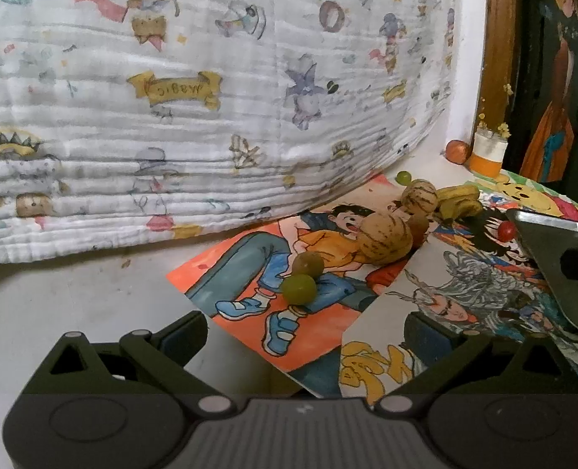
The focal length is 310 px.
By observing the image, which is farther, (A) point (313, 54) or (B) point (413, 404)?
(A) point (313, 54)

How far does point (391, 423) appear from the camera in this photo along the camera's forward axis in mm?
50

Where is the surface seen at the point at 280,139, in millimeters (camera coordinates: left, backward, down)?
(8, -276, -88)

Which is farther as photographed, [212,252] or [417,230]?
[417,230]

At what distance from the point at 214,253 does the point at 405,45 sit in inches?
14.74

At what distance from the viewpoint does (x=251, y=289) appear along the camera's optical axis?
260mm

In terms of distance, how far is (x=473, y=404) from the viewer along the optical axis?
5.0 centimetres

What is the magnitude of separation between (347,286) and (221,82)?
0.661ft

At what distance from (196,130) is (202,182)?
0.044 meters

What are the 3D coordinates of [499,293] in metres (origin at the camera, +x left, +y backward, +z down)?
(-0.214, -0.260, 0.060)

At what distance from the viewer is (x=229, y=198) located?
0.272m

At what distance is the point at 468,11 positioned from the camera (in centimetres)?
53.8

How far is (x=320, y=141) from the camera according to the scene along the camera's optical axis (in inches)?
12.30

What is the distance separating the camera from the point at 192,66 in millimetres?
192

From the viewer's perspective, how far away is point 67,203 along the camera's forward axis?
176 mm

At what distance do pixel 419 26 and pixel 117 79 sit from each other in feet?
1.391

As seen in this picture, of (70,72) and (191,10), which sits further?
(191,10)
